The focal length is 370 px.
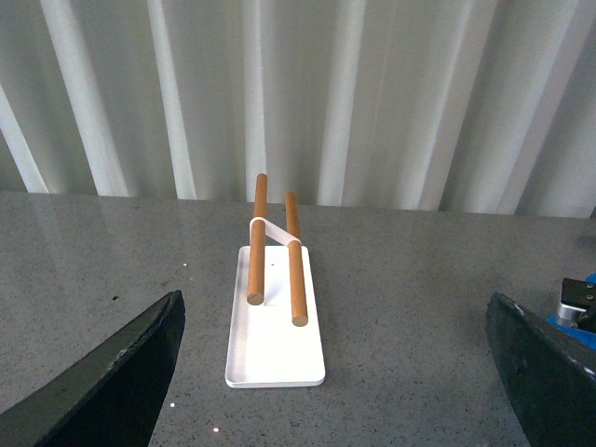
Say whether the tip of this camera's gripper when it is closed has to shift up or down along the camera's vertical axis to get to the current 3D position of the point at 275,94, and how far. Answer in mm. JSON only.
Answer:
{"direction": "up", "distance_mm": 242}

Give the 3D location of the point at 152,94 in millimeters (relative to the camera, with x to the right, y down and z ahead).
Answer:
(-256, -237, 651)

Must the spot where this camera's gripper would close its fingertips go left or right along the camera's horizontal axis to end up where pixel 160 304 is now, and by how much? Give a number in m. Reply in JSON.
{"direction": "left", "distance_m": 0.042}

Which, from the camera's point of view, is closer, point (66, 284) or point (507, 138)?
point (66, 284)

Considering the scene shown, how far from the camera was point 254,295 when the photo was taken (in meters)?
0.311

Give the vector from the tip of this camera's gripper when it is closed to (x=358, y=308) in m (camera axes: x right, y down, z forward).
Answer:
(0.072, 0.086, 0.401)

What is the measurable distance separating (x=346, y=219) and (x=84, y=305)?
1.484 ft

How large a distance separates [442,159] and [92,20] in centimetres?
62.8

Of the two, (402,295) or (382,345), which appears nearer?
(382,345)

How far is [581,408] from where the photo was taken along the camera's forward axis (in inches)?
2.78

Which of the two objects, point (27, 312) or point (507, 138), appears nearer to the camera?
point (27, 312)

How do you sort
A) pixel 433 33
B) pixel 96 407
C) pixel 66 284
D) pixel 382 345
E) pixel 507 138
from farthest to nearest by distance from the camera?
pixel 507 138 → pixel 433 33 → pixel 66 284 → pixel 382 345 → pixel 96 407

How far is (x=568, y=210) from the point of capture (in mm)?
761

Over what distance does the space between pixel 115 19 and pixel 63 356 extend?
505 mm

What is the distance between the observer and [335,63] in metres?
0.592

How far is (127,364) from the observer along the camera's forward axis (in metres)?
0.072

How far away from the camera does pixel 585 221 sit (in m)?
0.747

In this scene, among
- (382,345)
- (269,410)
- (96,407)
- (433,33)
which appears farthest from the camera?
(433,33)

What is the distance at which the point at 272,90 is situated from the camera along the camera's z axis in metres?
0.603

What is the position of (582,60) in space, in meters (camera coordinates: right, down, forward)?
(0.473, -0.281, 0.613)

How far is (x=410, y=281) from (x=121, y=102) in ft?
1.877

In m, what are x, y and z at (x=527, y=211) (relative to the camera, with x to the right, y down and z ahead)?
(0.486, -0.037, 0.781)

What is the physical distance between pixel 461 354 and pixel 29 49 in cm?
79.6

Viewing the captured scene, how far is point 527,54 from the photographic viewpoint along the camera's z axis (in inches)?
23.23

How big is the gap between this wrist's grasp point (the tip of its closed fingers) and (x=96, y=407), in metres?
0.059

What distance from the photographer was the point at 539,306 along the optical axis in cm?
52.2

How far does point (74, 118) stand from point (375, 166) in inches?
22.37
